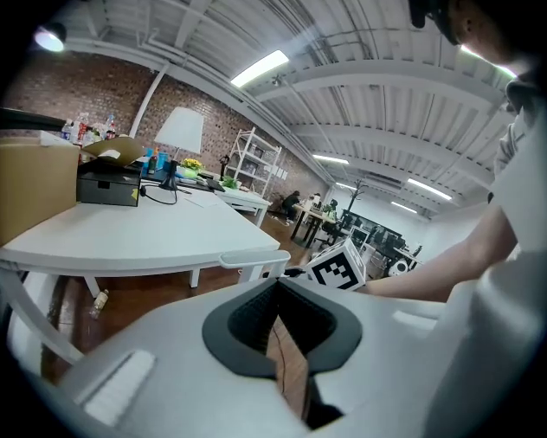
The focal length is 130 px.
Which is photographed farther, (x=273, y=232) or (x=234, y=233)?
(x=273, y=232)

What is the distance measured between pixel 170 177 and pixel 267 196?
4.072 metres

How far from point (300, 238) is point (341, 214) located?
9.855 feet

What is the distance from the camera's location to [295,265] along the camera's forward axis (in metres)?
1.885

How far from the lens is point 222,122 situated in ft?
8.205

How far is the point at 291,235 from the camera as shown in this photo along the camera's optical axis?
3276 millimetres

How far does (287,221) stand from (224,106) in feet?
12.563

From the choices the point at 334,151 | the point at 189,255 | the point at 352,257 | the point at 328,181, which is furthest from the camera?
the point at 328,181

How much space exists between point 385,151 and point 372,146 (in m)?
0.372

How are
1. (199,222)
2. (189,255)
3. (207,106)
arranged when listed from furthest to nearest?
1. (207,106)
2. (199,222)
3. (189,255)

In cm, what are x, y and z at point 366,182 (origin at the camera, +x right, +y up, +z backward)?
(358.3, 140.3, -429.2)

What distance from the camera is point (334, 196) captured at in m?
5.367

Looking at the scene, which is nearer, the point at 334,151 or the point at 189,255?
the point at 189,255

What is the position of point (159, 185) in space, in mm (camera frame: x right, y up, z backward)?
(-534, 153, -489)

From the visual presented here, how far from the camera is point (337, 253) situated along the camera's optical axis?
169mm

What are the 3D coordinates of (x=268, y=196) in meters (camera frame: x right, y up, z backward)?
(-0.168, 0.811, -4.541)

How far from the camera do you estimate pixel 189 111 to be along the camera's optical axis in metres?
0.395

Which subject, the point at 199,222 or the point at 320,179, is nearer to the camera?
the point at 199,222

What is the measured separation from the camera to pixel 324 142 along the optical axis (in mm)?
3833

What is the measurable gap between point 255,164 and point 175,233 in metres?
3.749

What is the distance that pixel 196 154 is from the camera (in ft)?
8.132

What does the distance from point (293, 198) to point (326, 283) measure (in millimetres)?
4567

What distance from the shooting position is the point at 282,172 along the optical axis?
177.35 inches
